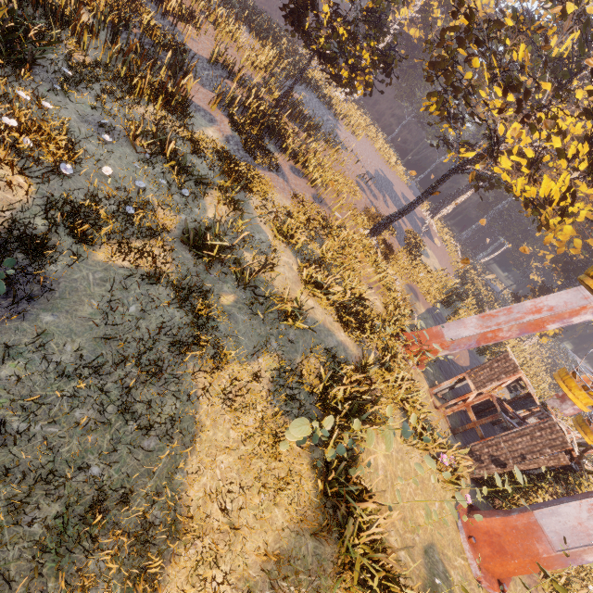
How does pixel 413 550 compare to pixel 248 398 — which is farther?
pixel 413 550

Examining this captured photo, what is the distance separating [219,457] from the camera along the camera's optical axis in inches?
244

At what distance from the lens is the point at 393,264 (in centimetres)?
2202

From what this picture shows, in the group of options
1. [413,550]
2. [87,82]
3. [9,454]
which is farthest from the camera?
[87,82]

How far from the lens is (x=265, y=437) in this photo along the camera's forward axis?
684 centimetres

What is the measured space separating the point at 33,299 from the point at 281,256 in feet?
25.9

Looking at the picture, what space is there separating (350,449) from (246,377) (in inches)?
135

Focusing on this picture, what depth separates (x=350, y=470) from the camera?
7027 millimetres

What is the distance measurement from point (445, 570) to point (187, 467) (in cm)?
831

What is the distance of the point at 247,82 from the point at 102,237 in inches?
739

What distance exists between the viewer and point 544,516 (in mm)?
9625

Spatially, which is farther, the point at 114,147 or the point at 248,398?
the point at 114,147

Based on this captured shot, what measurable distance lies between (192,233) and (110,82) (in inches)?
306

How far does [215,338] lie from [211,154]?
8.58 m

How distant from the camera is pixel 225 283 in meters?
9.03

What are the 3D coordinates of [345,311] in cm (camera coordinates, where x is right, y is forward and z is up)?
(209, 1273, -66)

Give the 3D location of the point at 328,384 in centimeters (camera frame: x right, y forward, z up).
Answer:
(98, 907, -271)

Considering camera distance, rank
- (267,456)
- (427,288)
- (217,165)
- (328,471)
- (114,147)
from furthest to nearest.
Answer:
(427,288) > (217,165) > (114,147) > (328,471) > (267,456)

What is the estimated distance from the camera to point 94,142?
866 centimetres

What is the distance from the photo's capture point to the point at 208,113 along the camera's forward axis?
15.2m

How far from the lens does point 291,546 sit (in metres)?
5.85

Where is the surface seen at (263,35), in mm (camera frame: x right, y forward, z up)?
(-3132, 28234, 24837)

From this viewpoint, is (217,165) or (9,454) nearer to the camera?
(9,454)
